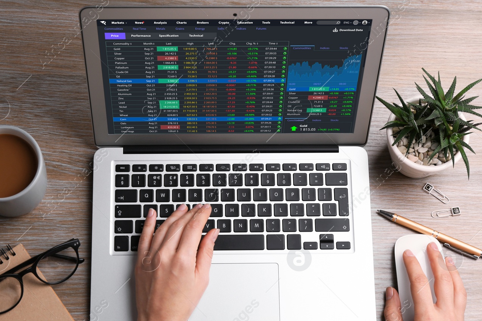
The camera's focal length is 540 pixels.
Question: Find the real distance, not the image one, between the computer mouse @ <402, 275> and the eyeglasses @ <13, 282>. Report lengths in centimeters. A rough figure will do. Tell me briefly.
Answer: roughly 44 centimetres

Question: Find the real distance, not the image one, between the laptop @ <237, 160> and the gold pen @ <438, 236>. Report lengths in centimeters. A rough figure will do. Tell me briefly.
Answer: roughly 25 centimetres

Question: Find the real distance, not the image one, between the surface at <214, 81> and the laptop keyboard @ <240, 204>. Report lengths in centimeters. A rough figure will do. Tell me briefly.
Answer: roughly 14 centimetres

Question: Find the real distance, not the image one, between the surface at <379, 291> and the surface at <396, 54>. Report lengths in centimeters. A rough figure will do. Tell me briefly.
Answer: roughly 30 centimetres

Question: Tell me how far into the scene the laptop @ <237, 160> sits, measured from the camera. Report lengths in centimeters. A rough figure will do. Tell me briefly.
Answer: About 64 centimetres from the camera.

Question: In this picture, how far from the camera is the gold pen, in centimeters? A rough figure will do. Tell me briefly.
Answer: About 63 centimetres from the camera.

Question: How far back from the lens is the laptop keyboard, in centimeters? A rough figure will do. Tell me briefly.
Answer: The camera is 62 centimetres from the laptop keyboard.

